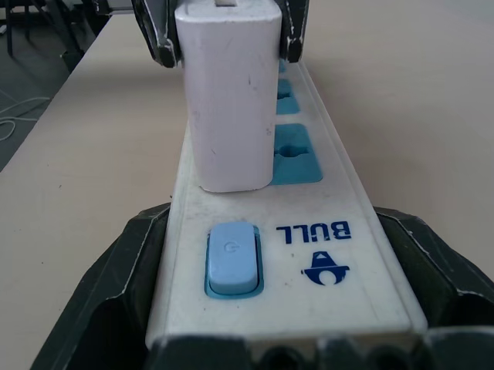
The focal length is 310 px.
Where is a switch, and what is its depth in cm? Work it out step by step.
Location: (232, 253)
Edges: (233, 222), (233, 294)
Span in the image = 294 - 222 = 72 px
Physical span ≈ 1.7 cm
Depth = focal length · physical span / span in the image = 310 · 1.7 / 72 = 7.3 cm
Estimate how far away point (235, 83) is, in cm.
6.7
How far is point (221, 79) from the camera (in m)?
0.07
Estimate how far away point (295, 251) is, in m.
0.07
